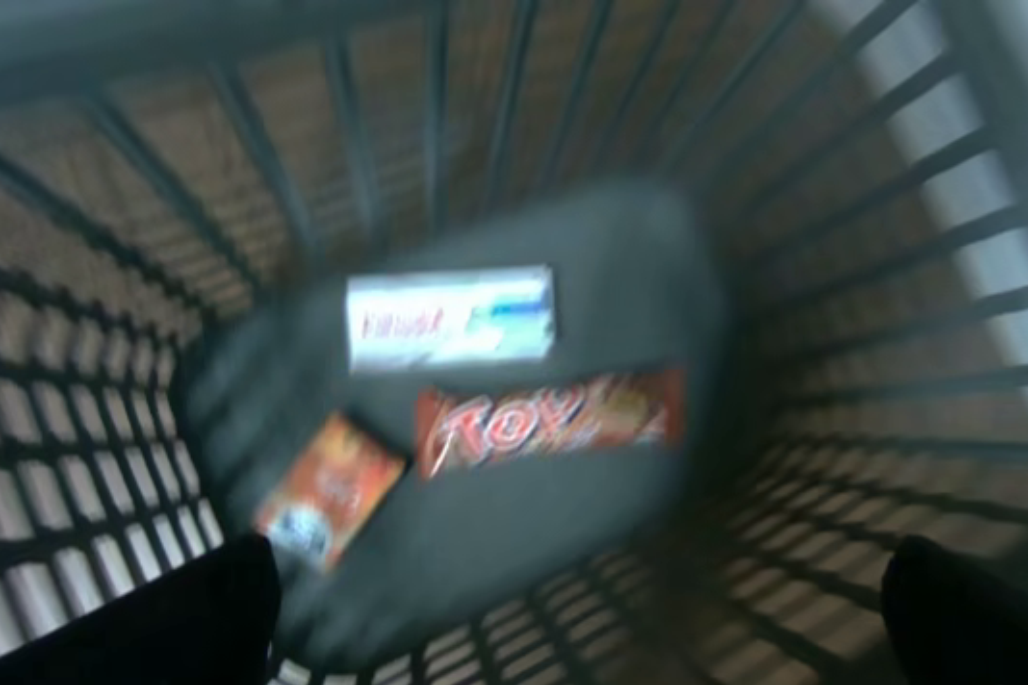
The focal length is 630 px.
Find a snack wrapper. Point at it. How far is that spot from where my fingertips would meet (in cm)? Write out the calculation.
Where the fingertips would meet: pixel (570, 568), depth ≈ 9.5 cm
Snack wrapper: pixel (616, 410), depth ≈ 41.5 cm
Forward = object depth - fingertip depth = 41.5 - 9.5 = 32.0 cm
Right of the fingertips ≈ 2.8 cm
Down from the fingertips ≈ 0.9 cm
Distance = √(forward² + right² + down²) = √(32.0² + 2.8² + 0.9²) = 32.1 cm
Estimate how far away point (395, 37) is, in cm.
21.3
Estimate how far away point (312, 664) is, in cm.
35.6
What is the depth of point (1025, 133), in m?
0.24
